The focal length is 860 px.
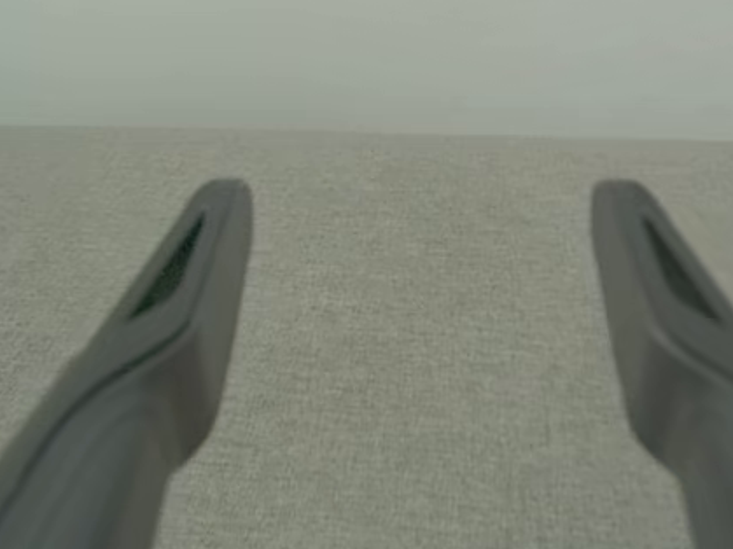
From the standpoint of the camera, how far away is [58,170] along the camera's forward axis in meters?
0.489

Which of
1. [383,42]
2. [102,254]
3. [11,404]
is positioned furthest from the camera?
[383,42]

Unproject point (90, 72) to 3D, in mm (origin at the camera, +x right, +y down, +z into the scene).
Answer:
(-229, -168, 702)

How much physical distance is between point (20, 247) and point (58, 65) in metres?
0.336

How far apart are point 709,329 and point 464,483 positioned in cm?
21.8

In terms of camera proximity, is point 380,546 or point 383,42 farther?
point 383,42

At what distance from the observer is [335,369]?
0.336m

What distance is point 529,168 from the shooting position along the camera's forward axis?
0.461 meters

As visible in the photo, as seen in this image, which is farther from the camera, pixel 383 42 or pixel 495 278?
pixel 383 42

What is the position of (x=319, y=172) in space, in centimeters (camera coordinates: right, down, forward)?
(-2.6, -5.7, 47.0)

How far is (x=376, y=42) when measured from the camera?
645 millimetres

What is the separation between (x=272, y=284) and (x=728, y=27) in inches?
16.35

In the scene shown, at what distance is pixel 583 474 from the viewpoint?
0.292 meters

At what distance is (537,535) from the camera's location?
277 mm

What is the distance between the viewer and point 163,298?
9.0 centimetres

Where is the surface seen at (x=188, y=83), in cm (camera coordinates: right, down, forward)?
(-14.6, -15.7, 69.3)

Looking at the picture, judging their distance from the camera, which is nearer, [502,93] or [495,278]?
[495,278]

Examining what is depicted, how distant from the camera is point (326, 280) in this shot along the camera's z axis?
0.382 metres

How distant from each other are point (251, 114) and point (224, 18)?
0.084 meters

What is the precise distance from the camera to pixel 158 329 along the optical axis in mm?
85

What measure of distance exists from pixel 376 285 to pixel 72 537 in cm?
31.0

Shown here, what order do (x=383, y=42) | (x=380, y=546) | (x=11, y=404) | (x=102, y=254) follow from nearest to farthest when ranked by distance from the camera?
(x=380, y=546), (x=11, y=404), (x=102, y=254), (x=383, y=42)

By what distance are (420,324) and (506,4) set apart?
34.5cm
